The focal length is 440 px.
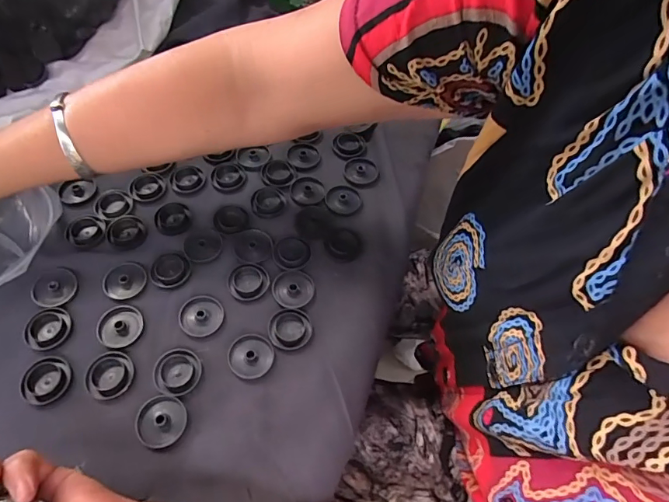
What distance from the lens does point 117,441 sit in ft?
0.910

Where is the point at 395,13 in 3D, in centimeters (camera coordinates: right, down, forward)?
(3.0, -11.8, 21.9)

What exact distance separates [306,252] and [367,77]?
0.164 m

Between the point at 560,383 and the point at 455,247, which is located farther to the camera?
the point at 455,247

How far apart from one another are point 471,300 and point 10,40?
0.532 metres

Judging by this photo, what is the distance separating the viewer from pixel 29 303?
12.42 inches

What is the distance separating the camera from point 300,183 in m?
0.412

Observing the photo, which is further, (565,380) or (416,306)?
(416,306)

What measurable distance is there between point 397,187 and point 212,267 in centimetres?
18.7

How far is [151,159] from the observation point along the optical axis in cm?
30.3

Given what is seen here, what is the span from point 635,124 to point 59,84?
48.9 cm

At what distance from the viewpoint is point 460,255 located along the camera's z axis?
30.5 centimetres

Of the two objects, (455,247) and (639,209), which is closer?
(639,209)

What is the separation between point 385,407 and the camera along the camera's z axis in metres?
0.372

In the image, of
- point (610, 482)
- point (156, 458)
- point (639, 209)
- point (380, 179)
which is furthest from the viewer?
point (380, 179)

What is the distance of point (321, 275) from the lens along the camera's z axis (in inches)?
14.24

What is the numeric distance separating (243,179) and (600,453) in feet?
1.078

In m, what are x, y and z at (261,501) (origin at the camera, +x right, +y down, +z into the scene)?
(-0.046, 0.157, 0.269)

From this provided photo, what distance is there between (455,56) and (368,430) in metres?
0.272

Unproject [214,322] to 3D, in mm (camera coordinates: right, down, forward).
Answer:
(-94, 55, 329)

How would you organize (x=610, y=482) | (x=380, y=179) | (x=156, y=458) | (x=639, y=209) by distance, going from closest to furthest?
1. (x=639, y=209)
2. (x=610, y=482)
3. (x=156, y=458)
4. (x=380, y=179)

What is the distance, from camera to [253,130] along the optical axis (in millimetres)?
297

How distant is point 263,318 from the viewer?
33.5 cm
